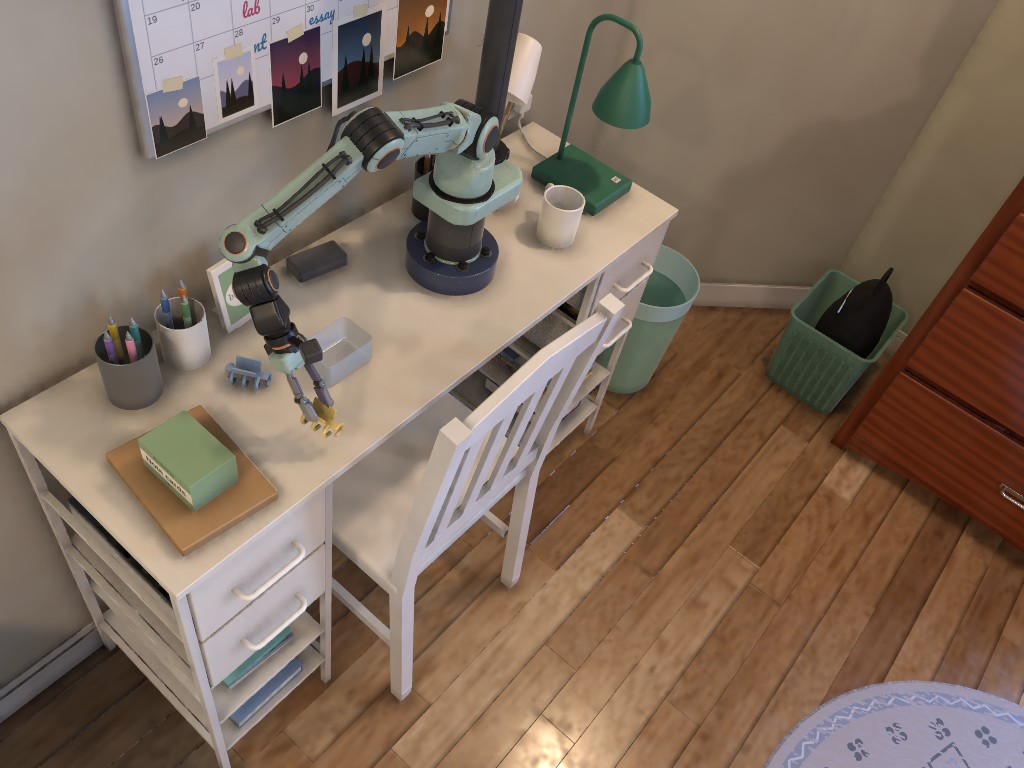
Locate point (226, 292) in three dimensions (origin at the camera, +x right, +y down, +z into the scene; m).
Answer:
(-0.452, -0.145, 1.372)

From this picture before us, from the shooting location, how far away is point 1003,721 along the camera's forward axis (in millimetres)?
2055

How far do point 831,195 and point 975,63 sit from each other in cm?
49.2

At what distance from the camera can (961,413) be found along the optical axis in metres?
2.209

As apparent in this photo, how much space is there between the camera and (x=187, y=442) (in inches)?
46.37

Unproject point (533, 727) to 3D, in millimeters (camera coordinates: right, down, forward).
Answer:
(46, 742, 1872)

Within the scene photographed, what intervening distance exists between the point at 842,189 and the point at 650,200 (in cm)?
100.3

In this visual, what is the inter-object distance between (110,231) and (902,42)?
6.420 ft

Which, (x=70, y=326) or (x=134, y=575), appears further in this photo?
(x=134, y=575)

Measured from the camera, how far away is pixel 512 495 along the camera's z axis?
225.3 centimetres

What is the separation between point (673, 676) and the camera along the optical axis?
200.0 cm

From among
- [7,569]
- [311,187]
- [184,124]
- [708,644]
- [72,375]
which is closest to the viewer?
[311,187]

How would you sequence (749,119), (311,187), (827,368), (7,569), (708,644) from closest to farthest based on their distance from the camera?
(311,187), (7,569), (708,644), (749,119), (827,368)

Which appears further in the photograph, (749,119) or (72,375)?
(749,119)

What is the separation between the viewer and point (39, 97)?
1.034 m

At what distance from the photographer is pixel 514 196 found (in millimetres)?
1522

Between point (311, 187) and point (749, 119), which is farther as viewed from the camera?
point (749, 119)

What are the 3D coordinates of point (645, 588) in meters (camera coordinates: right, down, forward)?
(0.329, 0.504, 2.138)

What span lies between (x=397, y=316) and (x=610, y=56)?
101.9cm

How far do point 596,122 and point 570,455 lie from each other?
2.915 feet

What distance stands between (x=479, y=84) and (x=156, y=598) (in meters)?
0.981

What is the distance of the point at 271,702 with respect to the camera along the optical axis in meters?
1.691

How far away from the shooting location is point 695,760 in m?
1.882
